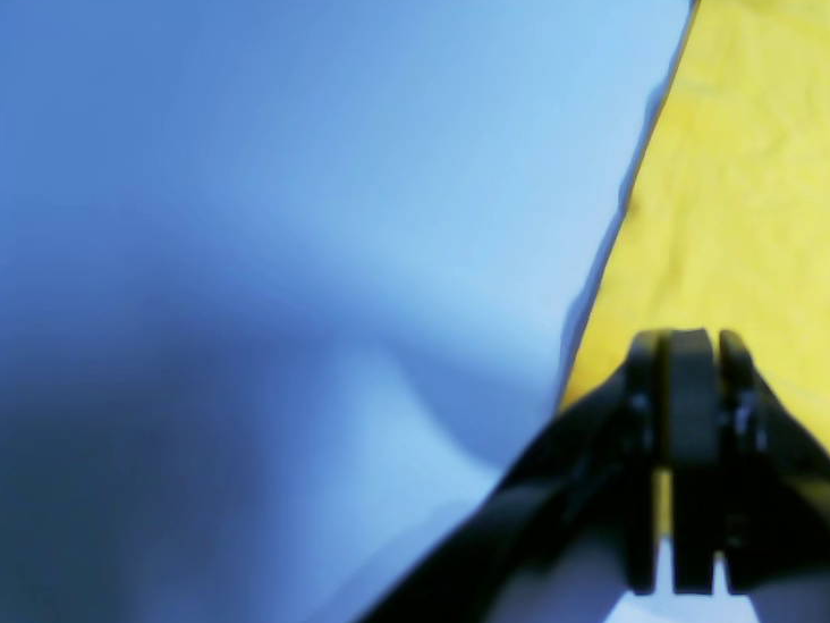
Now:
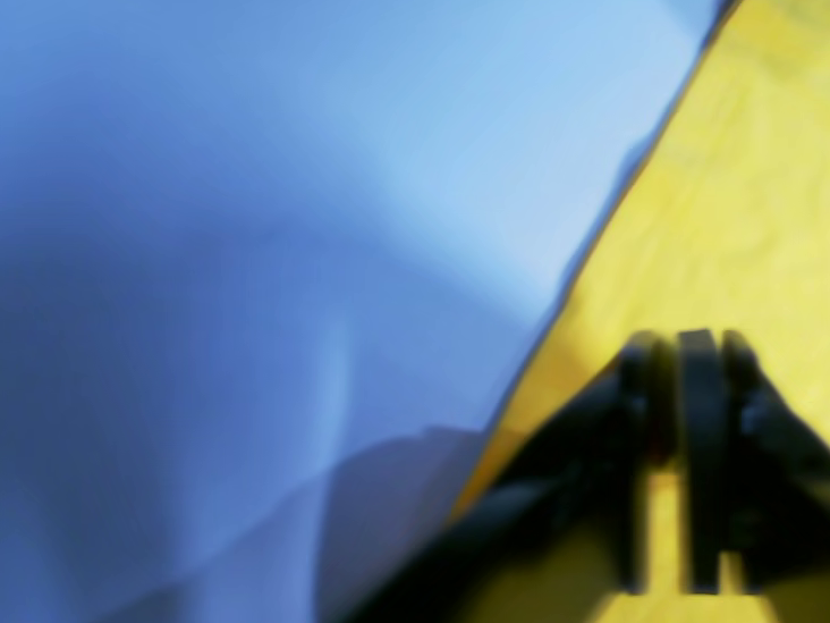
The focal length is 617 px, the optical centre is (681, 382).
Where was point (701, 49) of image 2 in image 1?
[692, 4]
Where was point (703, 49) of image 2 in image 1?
[694, 3]
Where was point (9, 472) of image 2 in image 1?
[280, 373]
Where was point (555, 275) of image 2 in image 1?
[612, 196]
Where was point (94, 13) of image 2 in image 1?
[258, 72]
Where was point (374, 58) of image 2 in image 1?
[448, 64]
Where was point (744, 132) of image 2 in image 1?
[741, 60]
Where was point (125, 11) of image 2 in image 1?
[277, 67]
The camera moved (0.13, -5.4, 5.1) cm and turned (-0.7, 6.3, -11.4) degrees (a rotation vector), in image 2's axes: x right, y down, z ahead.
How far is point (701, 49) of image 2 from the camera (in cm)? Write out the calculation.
Same point in image 1: (692, 4)
Lens distortion: small
With the camera's turn undone = (692, 4) rotated by (0.7, -6.3, 11.4) degrees = (700, -2)
Shift in y = -2 - 49 = -51 px
Pixels from centre = -2 - 382 = -384 px
Depth = (focal length * move down - pixels from centre * move ahead) / shift = (617 * (-5.4) - (-384) * 5.1) / (-51) = (-3331.8 - (-1958.4)) / (-51) = -1373.4 / (-51) = 26.9 cm
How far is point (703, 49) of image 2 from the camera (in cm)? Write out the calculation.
Same point in image 1: (694, 3)
Lens distortion: small
With the camera's turn undone = (694, 3) rotated by (0.7, -6.3, 11.4) degrees = (702, -3)
Shift in y = -3 - 49 = -52 px
Pixels from centre = -3 - 382 = -385 px
Depth = (focal length * move down - pixels from centre * move ahead) / shift = (617 * (-5.4) - (-385) * 5.1) / (-52) = (-3331.8 - (-1963.5)) / (-52) = -1368.3 / (-52) = 26.3 cm
